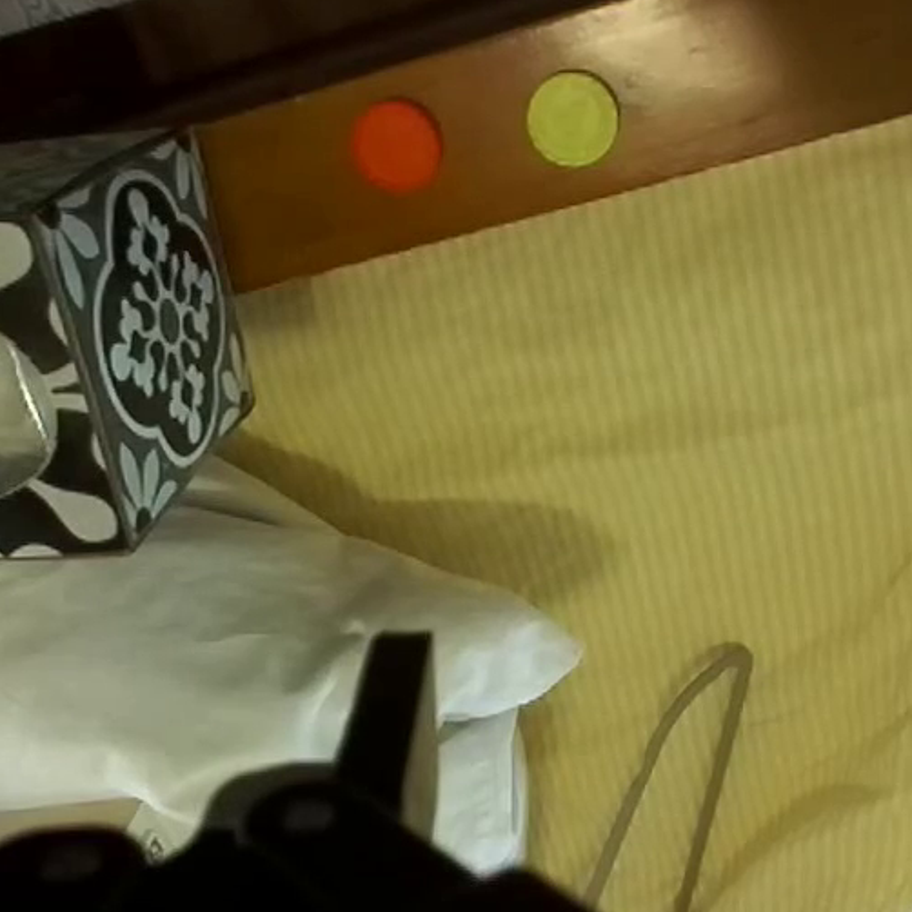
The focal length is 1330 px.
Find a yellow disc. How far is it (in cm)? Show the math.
Position in the image: (571, 106)
Edge pixels: (573, 71), (573, 166)
Size in pixels = 166 − 71 = 95 px
True size ≈ 3.4 cm
Depth = focal length × true size / size in pixels = 1330 × 3.4 / 95 = 47.6 cm
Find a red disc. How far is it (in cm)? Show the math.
Position in the image: (393, 138)
Edge pixels: (351, 147), (442, 147)
Size in pixels = 442 − 351 = 91 px
True size ≈ 3.6 cm
Depth = focal length × true size / size in pixels = 1330 × 3.6 / 91 = 52.6 cm
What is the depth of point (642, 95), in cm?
50.1
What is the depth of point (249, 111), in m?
0.524
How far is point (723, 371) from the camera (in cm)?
61.1
